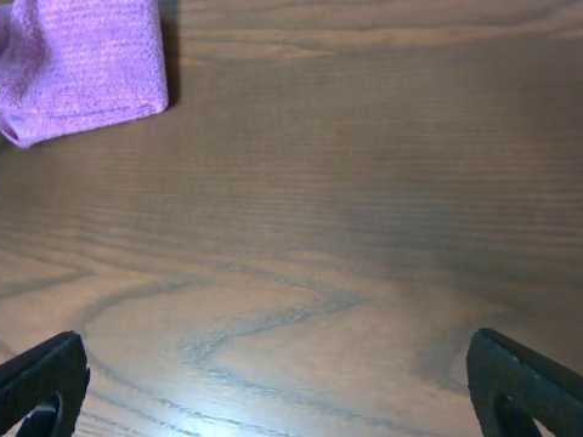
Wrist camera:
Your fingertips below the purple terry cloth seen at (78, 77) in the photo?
Yes.
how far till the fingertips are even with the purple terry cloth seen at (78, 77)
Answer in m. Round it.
About 0.25m, forward only.
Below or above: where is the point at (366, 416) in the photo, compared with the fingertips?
The point at (366, 416) appears below the fingertips in the photo.
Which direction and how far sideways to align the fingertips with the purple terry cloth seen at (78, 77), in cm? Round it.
Close to 15cm to the left.
